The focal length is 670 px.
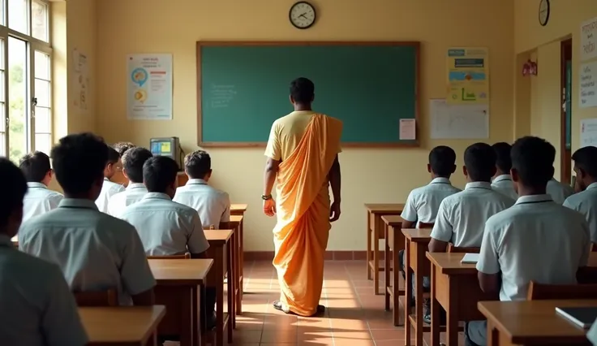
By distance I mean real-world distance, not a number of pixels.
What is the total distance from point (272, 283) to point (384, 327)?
163 centimetres

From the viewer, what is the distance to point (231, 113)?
22.3ft

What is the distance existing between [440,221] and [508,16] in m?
4.24

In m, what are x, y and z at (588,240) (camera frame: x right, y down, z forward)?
(1.08, 0.25, 2.49)

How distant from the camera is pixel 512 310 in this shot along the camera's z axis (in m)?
2.01

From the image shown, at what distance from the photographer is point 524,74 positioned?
22.2 feet

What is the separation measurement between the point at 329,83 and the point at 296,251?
2.54 metres

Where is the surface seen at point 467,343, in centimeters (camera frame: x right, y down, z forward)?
(73, 74, 290)

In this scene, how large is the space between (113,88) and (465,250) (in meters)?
4.76

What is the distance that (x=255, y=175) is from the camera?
6895mm

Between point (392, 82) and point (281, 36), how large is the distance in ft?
4.01

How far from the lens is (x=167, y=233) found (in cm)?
322

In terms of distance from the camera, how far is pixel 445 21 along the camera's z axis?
6875 mm

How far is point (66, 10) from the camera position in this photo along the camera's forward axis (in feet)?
19.3

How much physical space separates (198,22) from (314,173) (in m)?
2.85

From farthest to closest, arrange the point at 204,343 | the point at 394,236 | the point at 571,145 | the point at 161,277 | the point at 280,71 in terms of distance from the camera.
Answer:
1. the point at 280,71
2. the point at 571,145
3. the point at 394,236
4. the point at 204,343
5. the point at 161,277

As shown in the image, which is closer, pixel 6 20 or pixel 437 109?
pixel 6 20

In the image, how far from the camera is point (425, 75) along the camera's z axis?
270 inches

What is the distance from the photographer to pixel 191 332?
267 centimetres

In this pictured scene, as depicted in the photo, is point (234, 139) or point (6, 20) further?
point (234, 139)

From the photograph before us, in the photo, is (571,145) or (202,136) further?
(202,136)

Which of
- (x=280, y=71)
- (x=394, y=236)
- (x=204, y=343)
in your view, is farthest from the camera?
(x=280, y=71)

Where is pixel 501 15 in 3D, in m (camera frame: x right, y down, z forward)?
(2.09, -1.62, 6.90)
